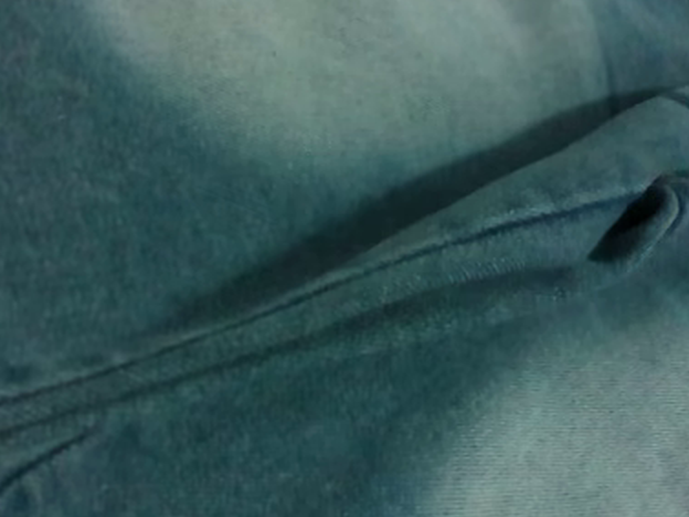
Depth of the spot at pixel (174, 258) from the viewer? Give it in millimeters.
Approximately 215 mm.
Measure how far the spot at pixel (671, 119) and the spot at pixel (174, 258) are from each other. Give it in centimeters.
The distance is about 14.1 cm.
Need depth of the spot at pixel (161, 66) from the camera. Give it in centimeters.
It's about 23.0 cm away.
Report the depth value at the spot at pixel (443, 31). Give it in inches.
Its depth is about 11.5 in.
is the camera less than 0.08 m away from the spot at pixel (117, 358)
No.
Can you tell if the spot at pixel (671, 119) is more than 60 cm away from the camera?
No.
